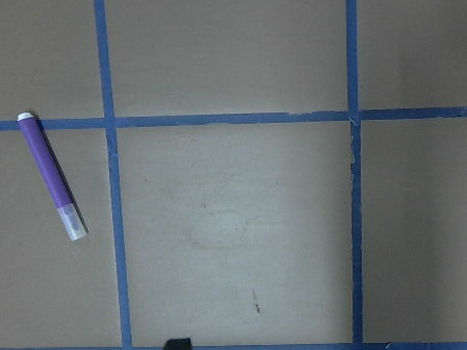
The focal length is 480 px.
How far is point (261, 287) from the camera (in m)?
0.498
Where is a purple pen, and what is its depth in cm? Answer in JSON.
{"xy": [50, 174], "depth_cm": 47.8}
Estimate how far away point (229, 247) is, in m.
0.491
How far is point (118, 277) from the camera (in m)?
0.502
